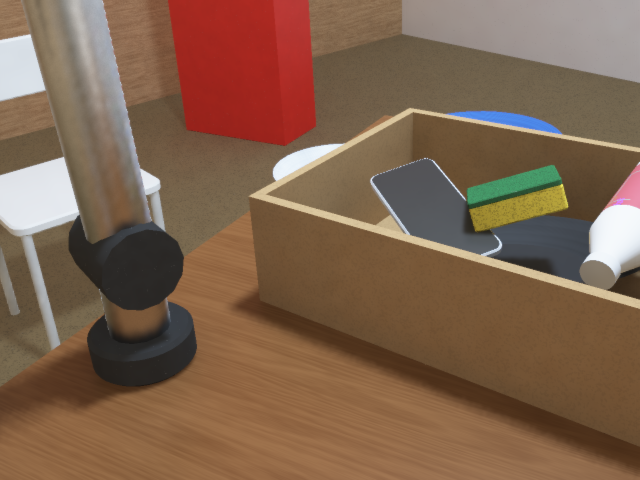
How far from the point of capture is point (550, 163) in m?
0.848

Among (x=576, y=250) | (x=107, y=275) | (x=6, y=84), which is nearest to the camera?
(x=107, y=275)

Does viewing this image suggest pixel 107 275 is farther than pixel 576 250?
No

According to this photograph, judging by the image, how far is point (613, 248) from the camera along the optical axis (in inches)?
25.10

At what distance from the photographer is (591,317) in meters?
0.562

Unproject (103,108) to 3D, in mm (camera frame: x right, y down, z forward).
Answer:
(-165, -100, 580)

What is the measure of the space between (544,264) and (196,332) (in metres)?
0.353

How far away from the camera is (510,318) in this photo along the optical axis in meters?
0.607

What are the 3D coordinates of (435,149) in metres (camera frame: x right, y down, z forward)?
(0.142, -0.111, 0.934)

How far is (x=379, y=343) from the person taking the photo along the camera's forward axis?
0.712m

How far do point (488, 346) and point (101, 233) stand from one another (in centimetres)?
33.3

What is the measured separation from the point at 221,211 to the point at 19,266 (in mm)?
788

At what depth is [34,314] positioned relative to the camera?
97.18 inches

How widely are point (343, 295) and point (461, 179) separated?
29.0 cm

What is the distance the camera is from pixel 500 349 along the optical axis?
0.627 metres

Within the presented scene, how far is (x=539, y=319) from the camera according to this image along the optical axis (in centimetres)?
59.1

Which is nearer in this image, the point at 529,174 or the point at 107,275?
the point at 107,275
